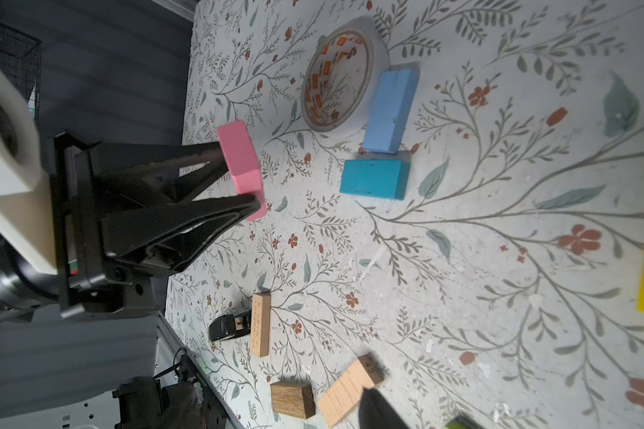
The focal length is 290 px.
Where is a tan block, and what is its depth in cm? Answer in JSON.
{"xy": [262, 301], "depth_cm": 37.5}
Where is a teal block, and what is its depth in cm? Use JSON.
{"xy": [372, 177], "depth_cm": 24.9}
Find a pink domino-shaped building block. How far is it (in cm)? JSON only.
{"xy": [234, 137], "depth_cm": 13.9}
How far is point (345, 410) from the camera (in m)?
0.263
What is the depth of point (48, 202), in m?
0.139
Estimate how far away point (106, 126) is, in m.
0.619
